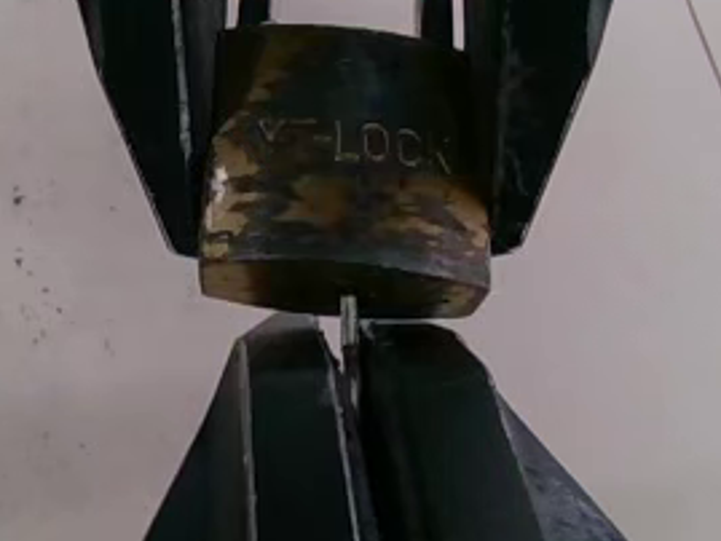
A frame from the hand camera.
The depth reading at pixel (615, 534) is 6.9 cm.
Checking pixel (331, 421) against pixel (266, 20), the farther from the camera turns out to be pixel (266, 20).
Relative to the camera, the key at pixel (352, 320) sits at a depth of 8.7 cm.
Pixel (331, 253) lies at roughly 8.2 cm from the camera.
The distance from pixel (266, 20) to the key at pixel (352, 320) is 2.8 cm.
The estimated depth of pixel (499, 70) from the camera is 8.5 cm.
